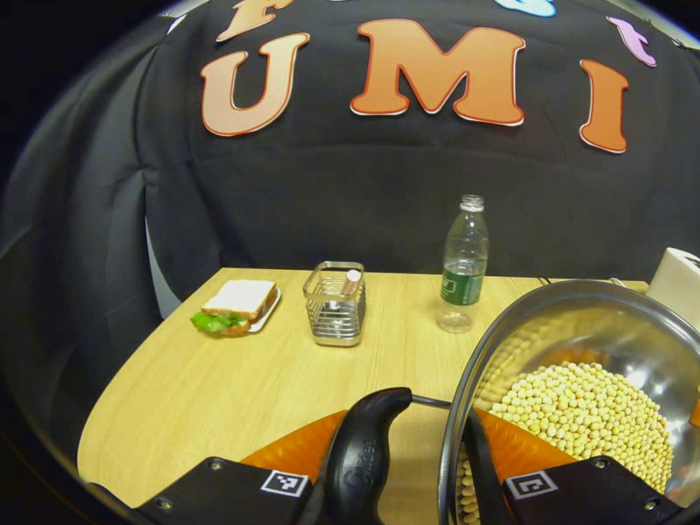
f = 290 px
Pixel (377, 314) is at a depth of 30 centimetres.
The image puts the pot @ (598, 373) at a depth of 14 centimetres.
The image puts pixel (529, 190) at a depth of 46 centimetres.
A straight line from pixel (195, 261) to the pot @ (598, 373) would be 71 centimetres long.
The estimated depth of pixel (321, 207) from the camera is 57 centimetres.
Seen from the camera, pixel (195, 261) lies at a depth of 57 centimetres.
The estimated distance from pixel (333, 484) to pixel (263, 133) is 62 centimetres.
